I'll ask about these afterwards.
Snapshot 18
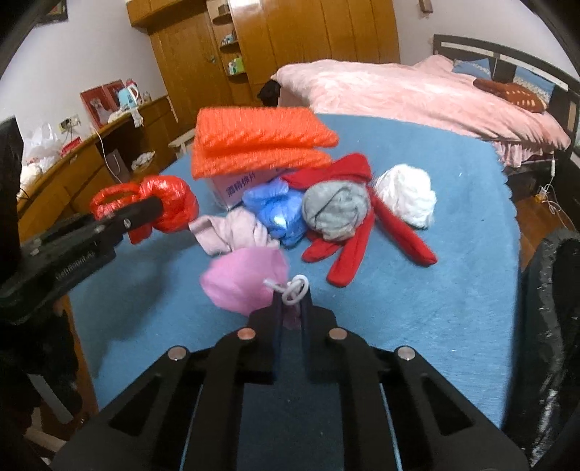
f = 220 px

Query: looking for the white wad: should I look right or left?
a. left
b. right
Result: b.
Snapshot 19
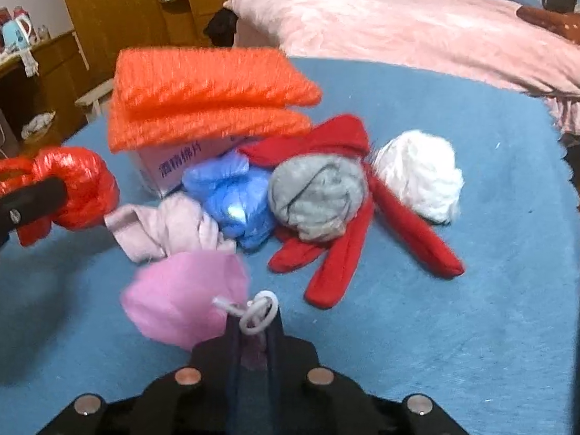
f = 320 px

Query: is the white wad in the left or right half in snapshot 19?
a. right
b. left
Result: a.
